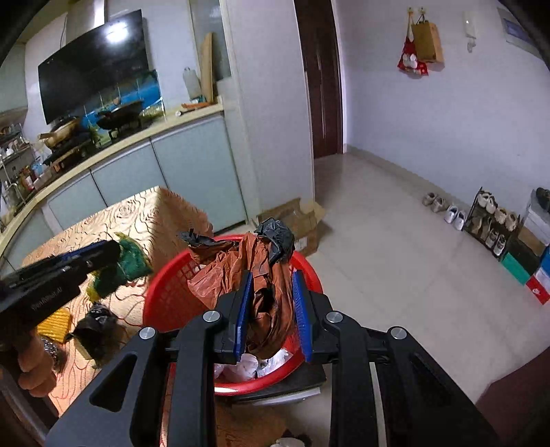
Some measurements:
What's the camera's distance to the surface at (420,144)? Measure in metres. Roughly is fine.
approximately 1.33 metres
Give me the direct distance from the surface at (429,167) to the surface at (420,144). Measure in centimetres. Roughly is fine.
approximately 20 centimetres
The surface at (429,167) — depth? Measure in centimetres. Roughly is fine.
approximately 134 centimetres
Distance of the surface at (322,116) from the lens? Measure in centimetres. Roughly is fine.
approximately 185 centimetres
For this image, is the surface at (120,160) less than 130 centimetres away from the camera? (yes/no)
yes
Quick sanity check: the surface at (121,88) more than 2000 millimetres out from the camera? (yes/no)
no
